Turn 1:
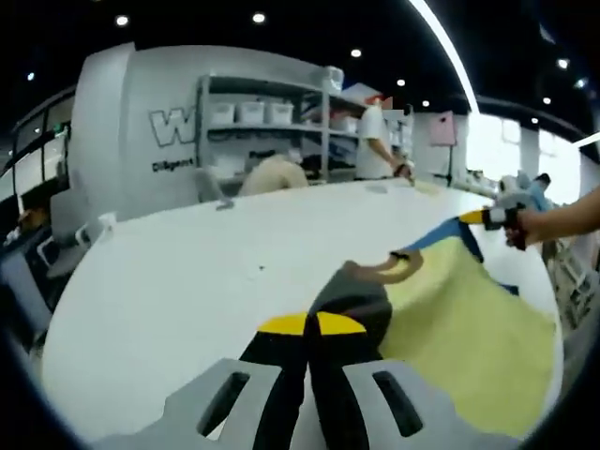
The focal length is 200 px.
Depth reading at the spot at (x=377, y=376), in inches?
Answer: 2.1 inches.
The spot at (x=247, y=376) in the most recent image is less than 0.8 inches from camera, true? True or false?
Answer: False.
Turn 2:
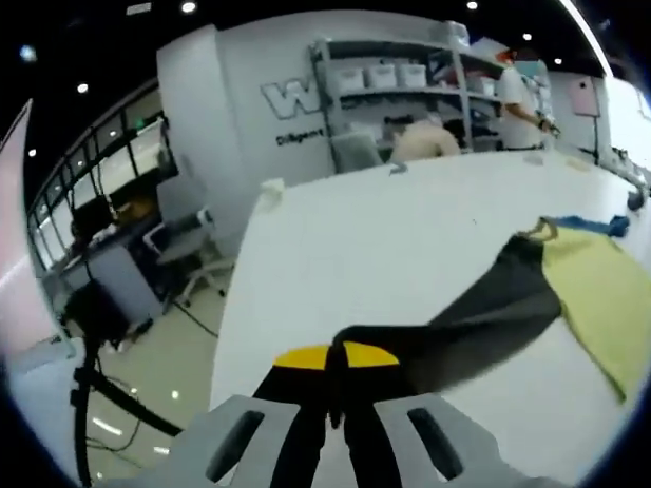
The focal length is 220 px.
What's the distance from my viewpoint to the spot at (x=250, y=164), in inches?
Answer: 87.9 inches.
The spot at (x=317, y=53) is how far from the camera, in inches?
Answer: 65.4 inches.
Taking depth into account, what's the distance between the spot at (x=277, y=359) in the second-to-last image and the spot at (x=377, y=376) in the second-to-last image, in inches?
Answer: 1.5 inches.
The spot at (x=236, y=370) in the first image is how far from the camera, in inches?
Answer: 2.1 inches.
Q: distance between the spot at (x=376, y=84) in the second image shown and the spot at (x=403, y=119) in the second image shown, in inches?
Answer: 32.3 inches.
